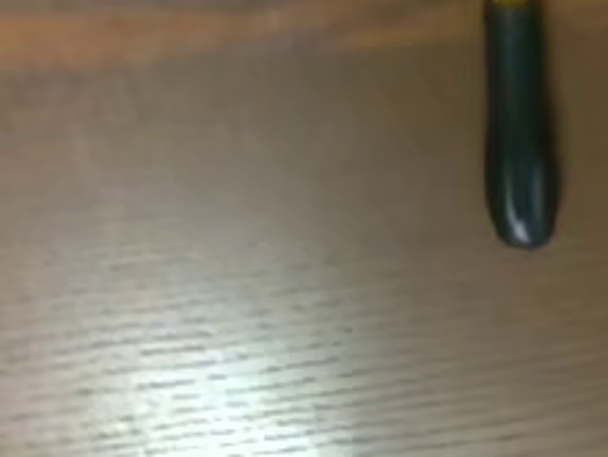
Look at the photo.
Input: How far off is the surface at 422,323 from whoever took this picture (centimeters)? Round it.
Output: About 30 centimeters
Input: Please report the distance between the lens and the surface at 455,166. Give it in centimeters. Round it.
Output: About 29 centimeters
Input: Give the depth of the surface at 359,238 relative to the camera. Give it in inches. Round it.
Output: About 12 inches
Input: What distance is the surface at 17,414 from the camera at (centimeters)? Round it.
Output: About 32 centimeters
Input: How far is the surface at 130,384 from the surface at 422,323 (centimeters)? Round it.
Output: About 10 centimeters
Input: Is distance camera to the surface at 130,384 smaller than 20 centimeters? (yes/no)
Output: No
